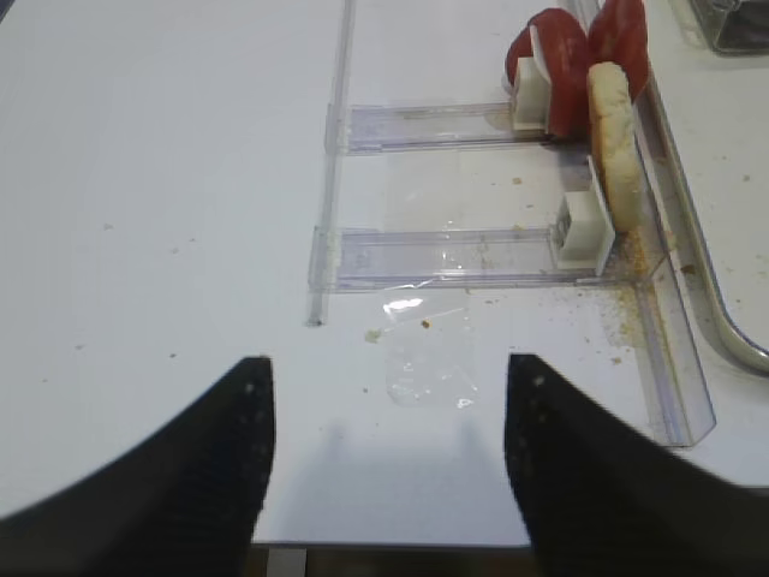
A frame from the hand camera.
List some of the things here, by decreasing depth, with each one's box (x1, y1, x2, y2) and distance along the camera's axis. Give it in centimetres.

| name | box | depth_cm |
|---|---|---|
| clear acrylic tray | [309, 0, 715, 446] | 35.8 |
| red tomato slice | [588, 0, 650, 101] | 33.7 |
| red tomato slice | [506, 8, 592, 137] | 32.7 |
| white plastic block | [556, 156, 615, 276] | 28.5 |
| bread slice | [588, 63, 643, 232] | 26.3 |

